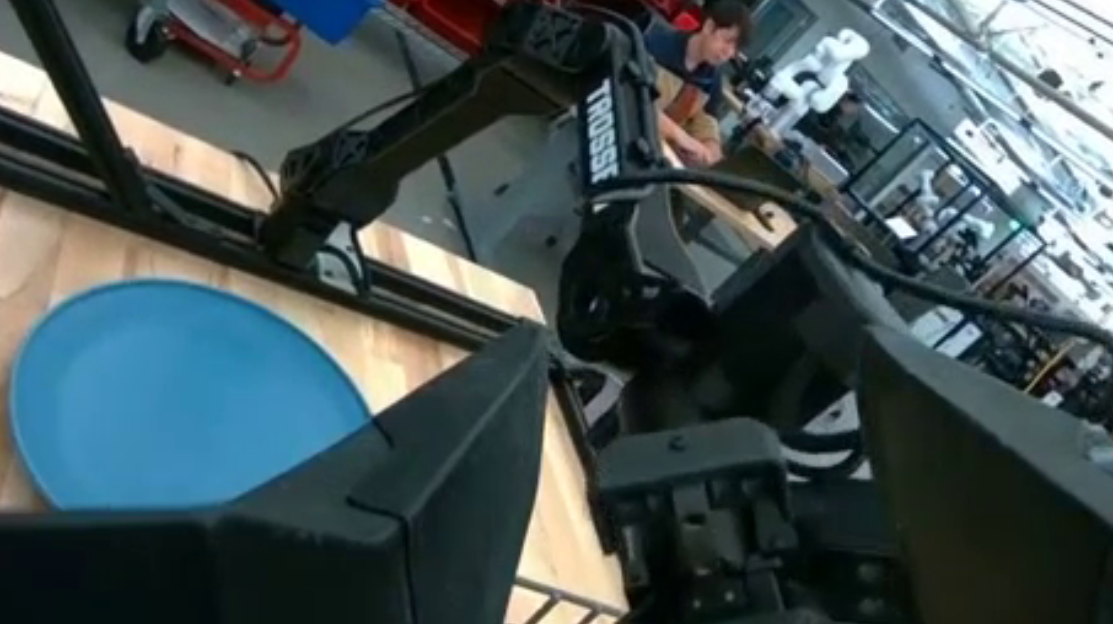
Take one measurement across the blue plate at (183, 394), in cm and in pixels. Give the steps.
Actual size ≈ 25.3 cm
Opposite edges: (11, 394), (359, 394)
Size in pixels = 359 - 11 = 348 px
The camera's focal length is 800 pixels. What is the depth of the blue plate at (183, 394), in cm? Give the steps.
Depth = focal length × actual size / size in pixels = 800 × 25.3 / 348 = 58.2 cm
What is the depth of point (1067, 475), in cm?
6.5
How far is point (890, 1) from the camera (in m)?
5.36
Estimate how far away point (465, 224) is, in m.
2.96
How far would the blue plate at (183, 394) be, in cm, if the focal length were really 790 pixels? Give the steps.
Depth = focal length × actual size / size in pixels = 790 × 25.3 / 348 = 57.4 cm
